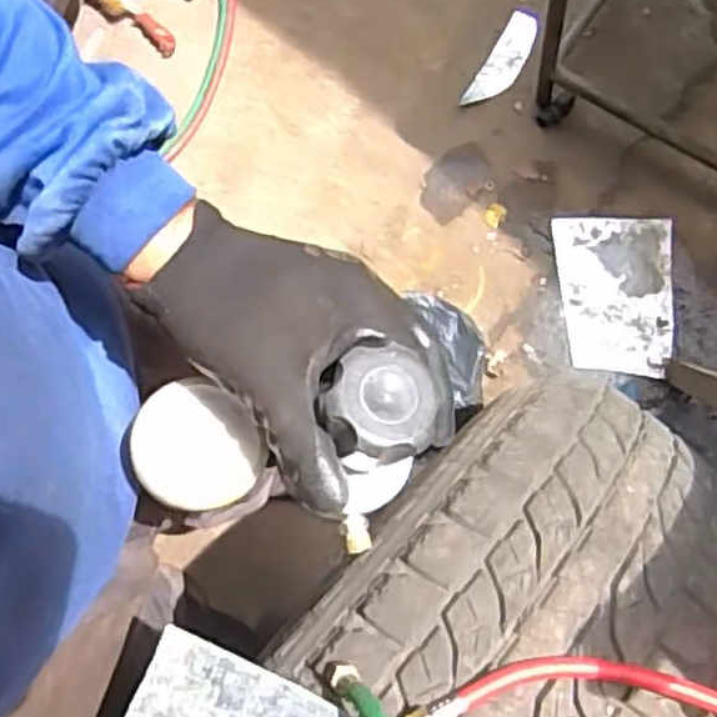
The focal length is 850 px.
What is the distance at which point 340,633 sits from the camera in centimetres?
61.2

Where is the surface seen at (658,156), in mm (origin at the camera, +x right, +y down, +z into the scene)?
(516, -346, 1424)

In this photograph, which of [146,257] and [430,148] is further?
[430,148]

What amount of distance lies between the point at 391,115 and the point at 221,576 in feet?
2.713

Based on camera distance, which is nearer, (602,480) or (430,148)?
(602,480)

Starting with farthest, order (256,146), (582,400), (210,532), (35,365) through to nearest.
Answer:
(256,146) → (210,532) → (582,400) → (35,365)

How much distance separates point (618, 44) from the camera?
59.15 inches

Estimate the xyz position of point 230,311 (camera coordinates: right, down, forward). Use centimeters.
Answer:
(-5.9, -2.2, 39.9)

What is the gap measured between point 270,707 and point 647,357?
972mm

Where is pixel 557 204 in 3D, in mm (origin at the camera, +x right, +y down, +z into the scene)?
(339, -262, 1420)

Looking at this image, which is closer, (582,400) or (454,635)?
(454,635)

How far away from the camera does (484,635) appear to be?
59.3 centimetres

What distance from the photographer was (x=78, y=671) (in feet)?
2.130

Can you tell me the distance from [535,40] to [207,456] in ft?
4.192

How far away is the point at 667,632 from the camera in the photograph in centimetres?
61.6

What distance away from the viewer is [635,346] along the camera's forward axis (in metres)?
1.357

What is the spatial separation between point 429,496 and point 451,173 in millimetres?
906

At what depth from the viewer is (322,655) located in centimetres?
60.2

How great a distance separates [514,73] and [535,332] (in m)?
0.478

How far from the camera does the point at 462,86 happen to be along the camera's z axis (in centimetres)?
147.3

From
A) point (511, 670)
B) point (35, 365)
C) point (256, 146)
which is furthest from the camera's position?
point (256, 146)

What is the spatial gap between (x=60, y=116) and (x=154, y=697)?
376 mm

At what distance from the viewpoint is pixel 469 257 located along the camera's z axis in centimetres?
142.7
